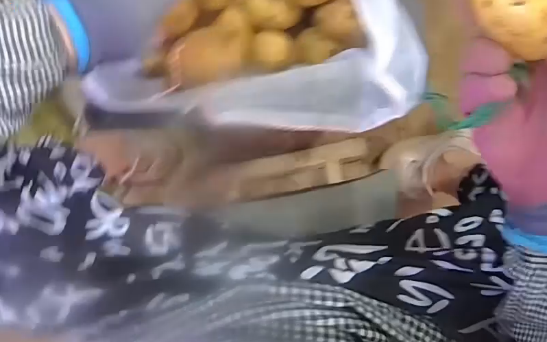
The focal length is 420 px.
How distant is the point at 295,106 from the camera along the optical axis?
1.152 ft

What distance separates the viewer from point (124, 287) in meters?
0.343

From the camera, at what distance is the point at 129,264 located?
14.18 inches

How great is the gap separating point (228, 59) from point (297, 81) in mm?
128

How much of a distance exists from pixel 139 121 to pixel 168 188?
383 millimetres

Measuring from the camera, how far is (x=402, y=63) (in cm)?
33.6

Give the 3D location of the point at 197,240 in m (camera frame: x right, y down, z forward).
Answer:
(-0.077, 0.074, 0.433)

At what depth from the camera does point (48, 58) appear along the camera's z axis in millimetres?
232

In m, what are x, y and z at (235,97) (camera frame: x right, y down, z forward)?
(-0.033, -0.063, 0.359)

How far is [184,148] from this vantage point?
0.695 metres

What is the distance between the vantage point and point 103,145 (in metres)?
0.546

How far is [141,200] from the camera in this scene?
2.582 feet

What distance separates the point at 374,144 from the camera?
68.3 cm

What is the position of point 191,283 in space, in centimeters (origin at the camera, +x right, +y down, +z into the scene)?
(-7.1, 10.4, 36.9)
